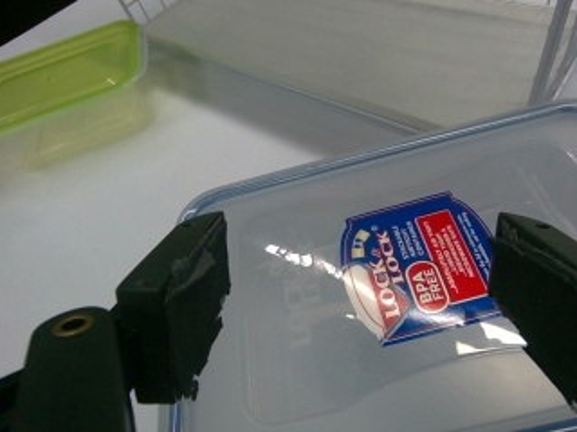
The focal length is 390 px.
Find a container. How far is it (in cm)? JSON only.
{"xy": [56, 101], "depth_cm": 29.2}
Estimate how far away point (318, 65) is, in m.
0.312
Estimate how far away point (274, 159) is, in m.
0.282
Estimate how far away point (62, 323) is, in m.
0.065
